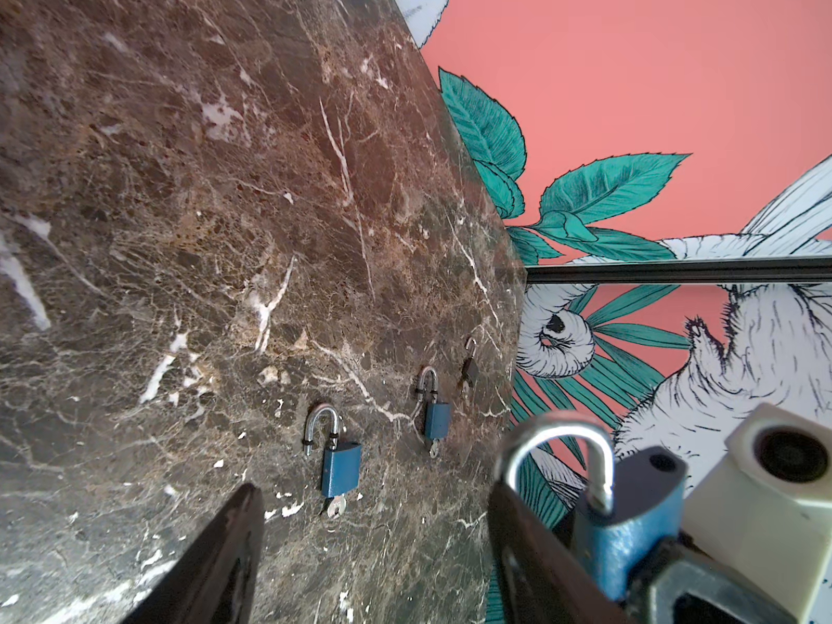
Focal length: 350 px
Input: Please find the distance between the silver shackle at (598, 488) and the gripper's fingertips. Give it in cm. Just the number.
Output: 6.3
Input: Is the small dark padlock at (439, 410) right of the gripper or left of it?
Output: right
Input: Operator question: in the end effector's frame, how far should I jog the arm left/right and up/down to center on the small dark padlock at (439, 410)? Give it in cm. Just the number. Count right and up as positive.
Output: (8.3, -21.9)
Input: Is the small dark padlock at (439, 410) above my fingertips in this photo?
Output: yes
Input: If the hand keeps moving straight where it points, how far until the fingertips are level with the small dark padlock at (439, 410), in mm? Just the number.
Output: 268
